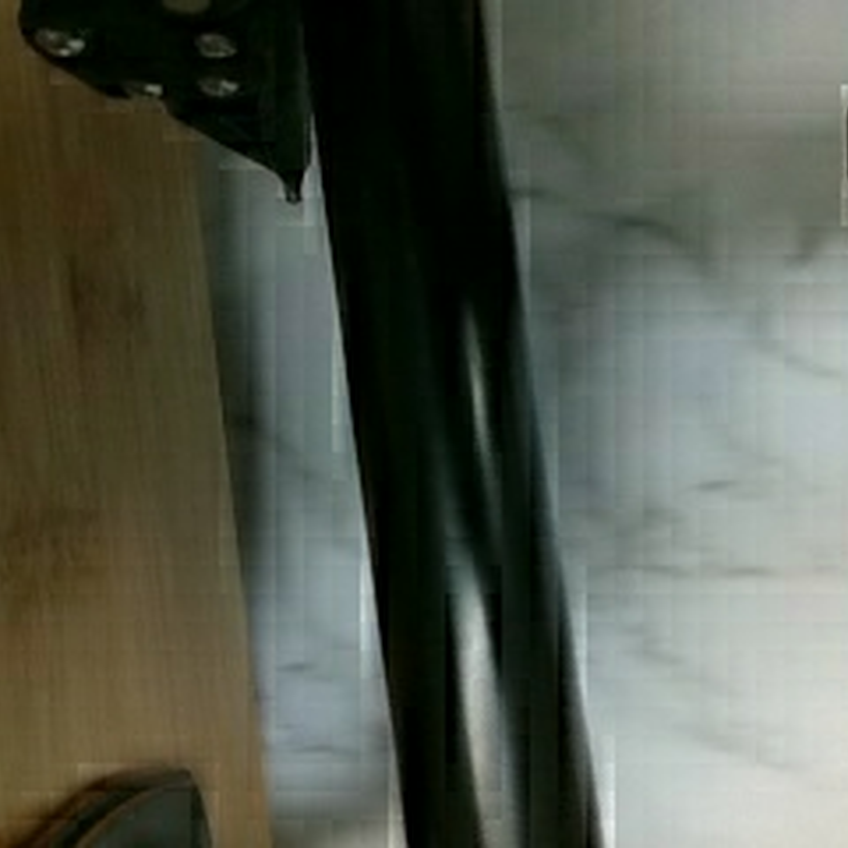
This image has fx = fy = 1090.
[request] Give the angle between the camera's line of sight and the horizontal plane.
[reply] 79 deg
